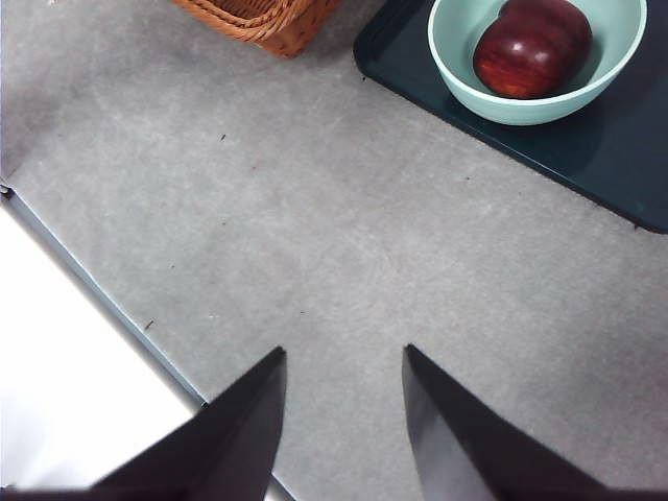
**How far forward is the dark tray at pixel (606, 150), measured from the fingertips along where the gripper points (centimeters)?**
Roughly 19.6 centimeters.

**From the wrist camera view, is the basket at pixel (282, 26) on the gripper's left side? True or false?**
true

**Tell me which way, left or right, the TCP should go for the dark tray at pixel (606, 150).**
The answer is right.

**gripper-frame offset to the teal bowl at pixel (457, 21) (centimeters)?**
Go 7.7 centimeters to the right, 10.0 centimeters up and 24.5 centimeters forward.

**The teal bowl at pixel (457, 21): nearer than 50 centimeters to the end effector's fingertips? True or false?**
true

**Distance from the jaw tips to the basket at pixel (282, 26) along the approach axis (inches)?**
10.1 inches more.

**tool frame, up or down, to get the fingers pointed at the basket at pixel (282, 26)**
In the gripper's frame, pointing straight at the basket at pixel (282, 26) requires the gripper to move up.

